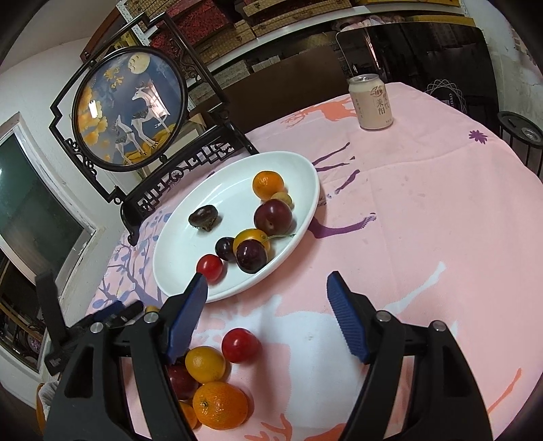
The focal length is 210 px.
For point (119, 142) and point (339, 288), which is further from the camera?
point (119, 142)

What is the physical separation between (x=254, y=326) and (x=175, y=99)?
18.20 inches

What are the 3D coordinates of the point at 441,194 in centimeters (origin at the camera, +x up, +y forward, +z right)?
(2.8, 15.8, 17.6)

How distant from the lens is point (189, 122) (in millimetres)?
1072

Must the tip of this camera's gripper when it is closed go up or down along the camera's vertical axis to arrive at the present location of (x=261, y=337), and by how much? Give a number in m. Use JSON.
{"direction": "down", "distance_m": 0.065}

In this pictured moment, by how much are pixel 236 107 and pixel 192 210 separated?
3.033 ft

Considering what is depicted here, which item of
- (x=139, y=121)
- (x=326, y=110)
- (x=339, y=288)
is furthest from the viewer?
(x=326, y=110)

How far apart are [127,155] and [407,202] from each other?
54.3 cm

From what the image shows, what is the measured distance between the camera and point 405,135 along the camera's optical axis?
0.247 meters

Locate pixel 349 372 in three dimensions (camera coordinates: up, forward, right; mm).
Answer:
(-107, 111, 57)

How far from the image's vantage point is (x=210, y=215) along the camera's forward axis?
284 millimetres

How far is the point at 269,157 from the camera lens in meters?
0.320

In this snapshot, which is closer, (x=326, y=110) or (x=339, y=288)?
(x=339, y=288)

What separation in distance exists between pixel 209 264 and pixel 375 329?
0.182 meters

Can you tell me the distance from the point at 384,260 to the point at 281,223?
0.340 feet

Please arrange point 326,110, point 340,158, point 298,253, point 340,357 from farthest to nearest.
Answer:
point 326,110
point 340,158
point 298,253
point 340,357

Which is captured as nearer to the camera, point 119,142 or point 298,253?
point 298,253

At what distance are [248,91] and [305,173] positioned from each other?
97.1 centimetres

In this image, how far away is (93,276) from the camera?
0.916 m

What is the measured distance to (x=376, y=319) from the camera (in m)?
0.071

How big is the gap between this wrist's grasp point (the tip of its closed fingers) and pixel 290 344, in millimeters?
68

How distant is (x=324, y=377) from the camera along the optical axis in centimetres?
11.7

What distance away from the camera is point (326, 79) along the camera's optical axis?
83.9 cm

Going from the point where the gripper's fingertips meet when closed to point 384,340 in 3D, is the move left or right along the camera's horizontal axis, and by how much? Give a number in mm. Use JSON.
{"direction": "right", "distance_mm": 42}

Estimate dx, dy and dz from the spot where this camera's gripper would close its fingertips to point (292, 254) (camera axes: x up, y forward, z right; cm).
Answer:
(0.3, 8.4, 2.3)

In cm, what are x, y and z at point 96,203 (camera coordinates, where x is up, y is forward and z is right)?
(12.4, 102.9, -114.0)

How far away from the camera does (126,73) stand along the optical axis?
29.4 cm
